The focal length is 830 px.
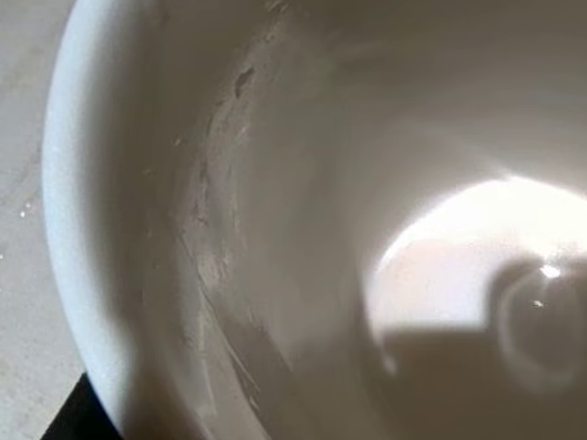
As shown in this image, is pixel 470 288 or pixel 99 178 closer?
pixel 99 178

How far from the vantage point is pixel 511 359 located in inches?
4.87

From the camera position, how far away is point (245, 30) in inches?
3.16

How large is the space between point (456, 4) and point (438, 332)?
0.05 meters

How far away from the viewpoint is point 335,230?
0.378 ft

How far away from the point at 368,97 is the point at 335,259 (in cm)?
2.7

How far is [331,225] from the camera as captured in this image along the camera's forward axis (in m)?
0.11

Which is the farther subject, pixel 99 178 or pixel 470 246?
pixel 470 246

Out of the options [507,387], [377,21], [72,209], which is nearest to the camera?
[72,209]

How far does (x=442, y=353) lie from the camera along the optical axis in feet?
0.41

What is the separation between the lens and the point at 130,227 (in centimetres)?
6.8

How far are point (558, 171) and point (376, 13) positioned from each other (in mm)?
45

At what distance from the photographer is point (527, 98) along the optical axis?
4.21 inches

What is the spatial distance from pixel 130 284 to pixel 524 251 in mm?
77

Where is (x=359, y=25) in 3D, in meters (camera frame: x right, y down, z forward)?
(0.007, -0.021, 0.090)

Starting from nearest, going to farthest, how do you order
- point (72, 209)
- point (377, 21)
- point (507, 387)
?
1. point (72, 209)
2. point (377, 21)
3. point (507, 387)

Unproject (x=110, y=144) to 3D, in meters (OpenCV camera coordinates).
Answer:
(-0.013, -0.006, 0.066)

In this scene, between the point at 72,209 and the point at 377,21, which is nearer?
the point at 72,209

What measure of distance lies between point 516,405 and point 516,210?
0.03 metres

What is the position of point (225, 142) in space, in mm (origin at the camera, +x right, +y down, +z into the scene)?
(-6, -8, 86)

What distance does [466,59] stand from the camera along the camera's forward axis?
10.0cm

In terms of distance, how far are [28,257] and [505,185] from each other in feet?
0.33

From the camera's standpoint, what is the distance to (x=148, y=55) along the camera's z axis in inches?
2.76
